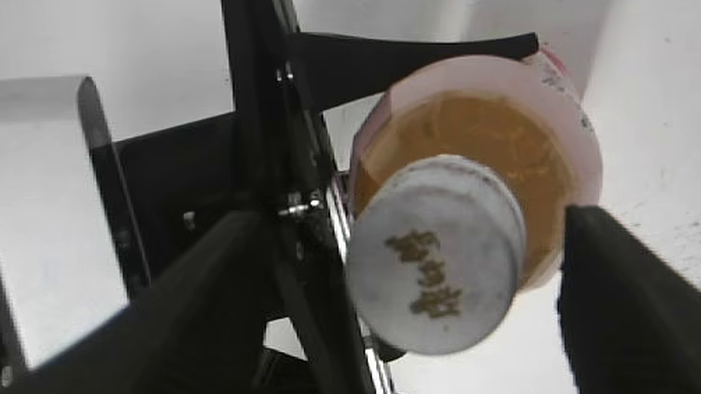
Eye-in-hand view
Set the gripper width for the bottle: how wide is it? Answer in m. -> Approx. 0.054 meters.
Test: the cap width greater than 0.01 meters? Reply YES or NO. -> YES.
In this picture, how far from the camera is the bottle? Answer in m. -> Approx. 0.142 meters.
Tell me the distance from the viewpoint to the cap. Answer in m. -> Approx. 0.105 meters.
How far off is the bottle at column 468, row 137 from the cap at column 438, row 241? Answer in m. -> Approx. 0.041 meters.
